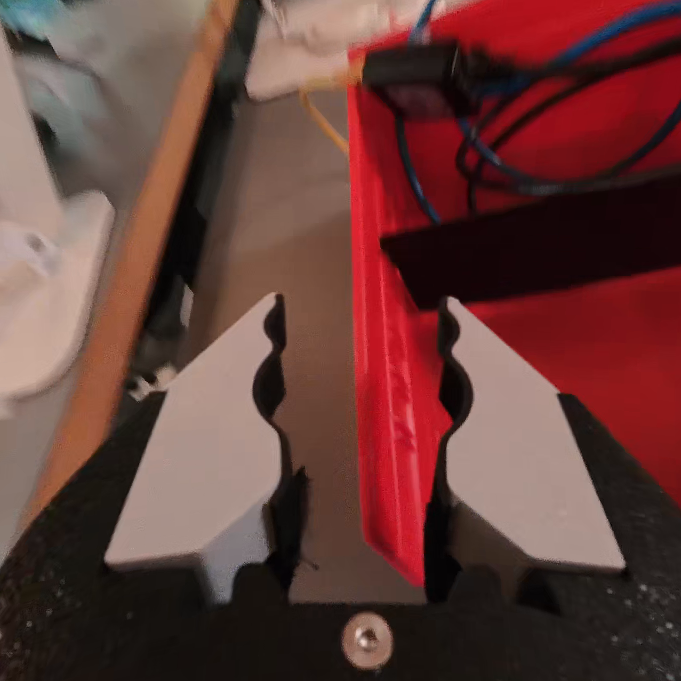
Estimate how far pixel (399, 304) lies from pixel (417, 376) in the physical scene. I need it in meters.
Close to 0.044 m.
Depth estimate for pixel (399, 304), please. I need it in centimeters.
The depth is 22.8 cm.
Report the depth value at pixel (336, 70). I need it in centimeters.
Maybe 44.6 cm.
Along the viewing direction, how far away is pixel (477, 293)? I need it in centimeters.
Looks like 25.2 cm.
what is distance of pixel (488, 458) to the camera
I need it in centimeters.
It's about 7.5 cm away.
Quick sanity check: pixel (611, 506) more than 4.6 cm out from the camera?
Yes.
